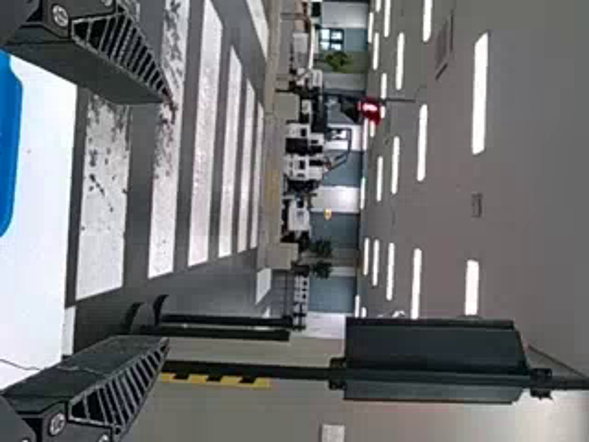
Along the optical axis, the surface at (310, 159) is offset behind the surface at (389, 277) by 5.1 feet.
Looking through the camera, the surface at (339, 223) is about 43.3 feet away.
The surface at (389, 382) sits 4.9 feet from the camera.
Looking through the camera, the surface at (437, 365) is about 5.0 feet away.
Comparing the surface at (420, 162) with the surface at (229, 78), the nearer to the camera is the surface at (229, 78).
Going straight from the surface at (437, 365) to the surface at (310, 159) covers 28.1 feet.
